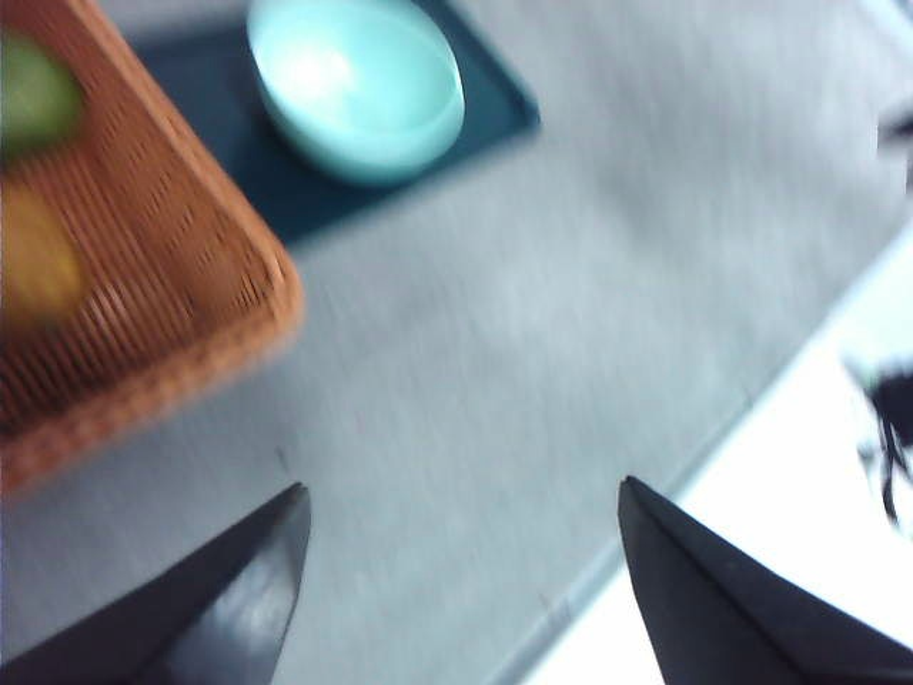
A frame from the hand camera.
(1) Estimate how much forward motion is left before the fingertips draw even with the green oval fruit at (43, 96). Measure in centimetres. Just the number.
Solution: 20.4
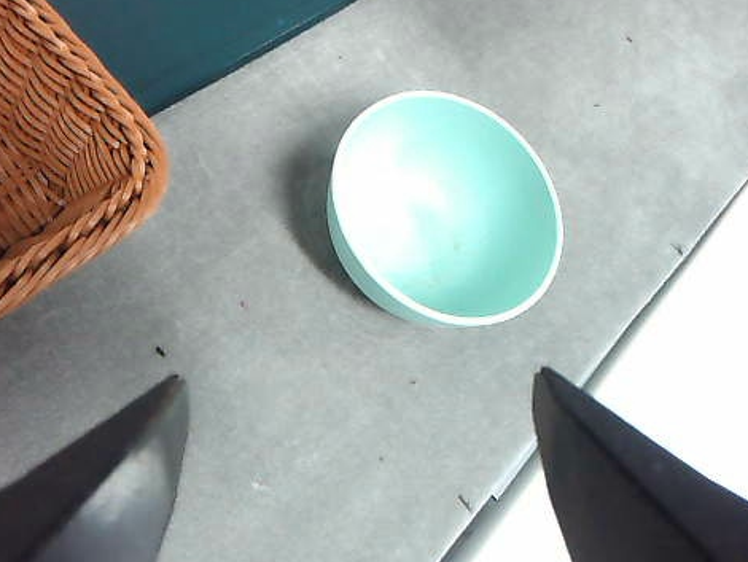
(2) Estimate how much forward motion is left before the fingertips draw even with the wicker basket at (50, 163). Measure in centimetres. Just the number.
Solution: 20.2
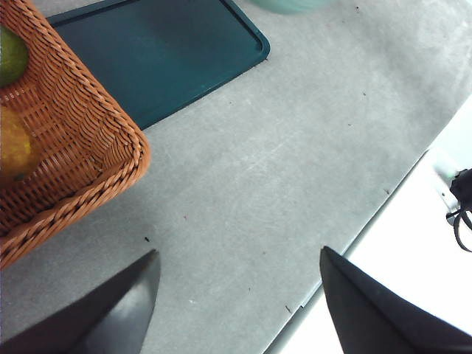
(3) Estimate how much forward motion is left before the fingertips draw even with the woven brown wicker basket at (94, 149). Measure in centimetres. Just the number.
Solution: 20.3
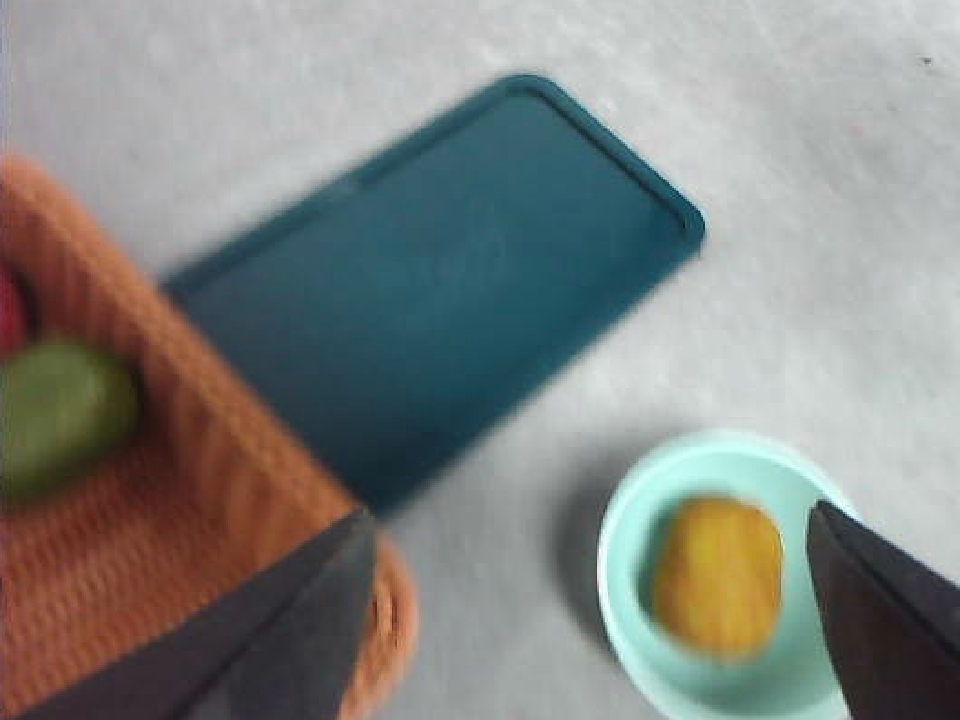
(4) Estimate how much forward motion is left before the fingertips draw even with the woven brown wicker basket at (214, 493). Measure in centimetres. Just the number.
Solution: 19.4
